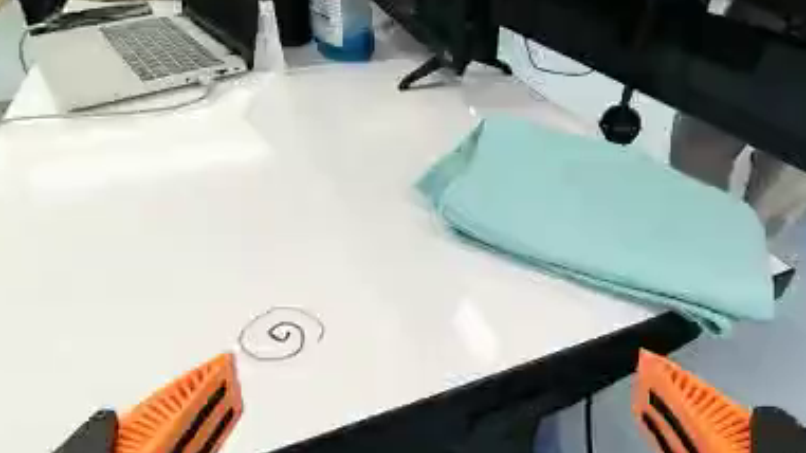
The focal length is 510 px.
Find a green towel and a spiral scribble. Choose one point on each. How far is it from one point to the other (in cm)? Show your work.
Green towel: pixel (603, 219), depth ≈ 39.3 cm
Spiral scribble: pixel (282, 337), depth ≈ 31.9 cm
Offset in the image plane ≈ 24.2 cm
Depth offset = 39.3 - 31.9 = 7.4 cm
Distance = sqrt(offset in the image plane^2 + depth offset^2) = sqrt(24.2^2 + 7.4^2) = 25.3 cm
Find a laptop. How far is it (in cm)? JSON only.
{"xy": [166, 28], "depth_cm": 76.5}
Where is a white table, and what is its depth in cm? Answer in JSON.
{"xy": [157, 238], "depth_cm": 39.3}
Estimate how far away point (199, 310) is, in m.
0.337
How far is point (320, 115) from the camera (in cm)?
56.7
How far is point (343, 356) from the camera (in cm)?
30.8
